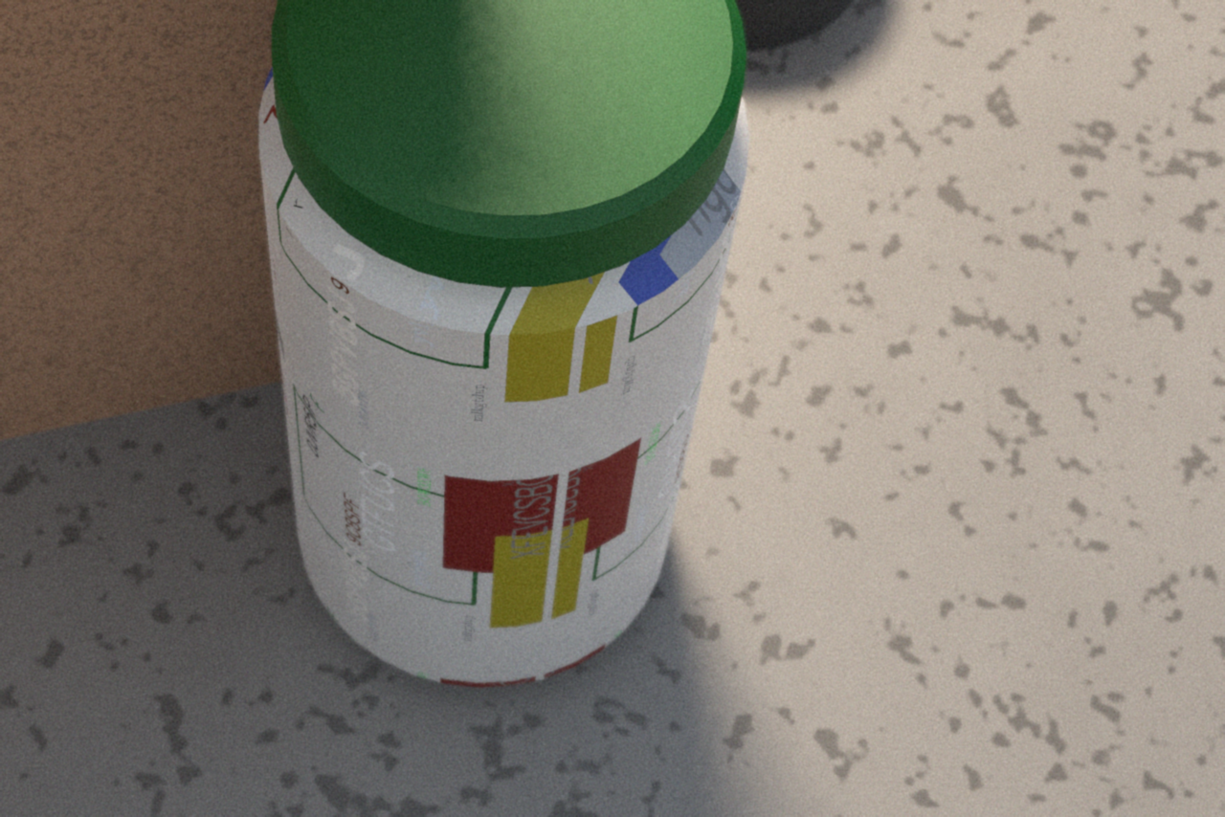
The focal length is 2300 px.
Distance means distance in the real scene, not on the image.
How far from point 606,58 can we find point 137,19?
78 millimetres

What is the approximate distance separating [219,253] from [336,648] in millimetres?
71

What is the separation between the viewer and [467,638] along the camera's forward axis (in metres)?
0.37

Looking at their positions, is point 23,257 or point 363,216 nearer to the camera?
point 363,216

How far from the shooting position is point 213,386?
0.42m

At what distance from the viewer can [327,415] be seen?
331mm

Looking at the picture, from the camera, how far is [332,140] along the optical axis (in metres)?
0.28

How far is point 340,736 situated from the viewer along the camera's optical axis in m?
0.39

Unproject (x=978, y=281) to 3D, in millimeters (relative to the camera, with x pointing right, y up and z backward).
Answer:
(71, 25, -447)

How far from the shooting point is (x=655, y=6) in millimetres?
294

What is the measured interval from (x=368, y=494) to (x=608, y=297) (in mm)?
65

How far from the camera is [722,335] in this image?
17.20 inches

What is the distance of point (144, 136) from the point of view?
351mm

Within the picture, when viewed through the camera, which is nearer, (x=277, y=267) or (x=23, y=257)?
(x=277, y=267)

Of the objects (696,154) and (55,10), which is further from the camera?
(55,10)

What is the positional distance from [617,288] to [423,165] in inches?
1.22

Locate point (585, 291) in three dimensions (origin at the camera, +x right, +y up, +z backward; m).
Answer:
(-0.003, 0.015, -0.292)
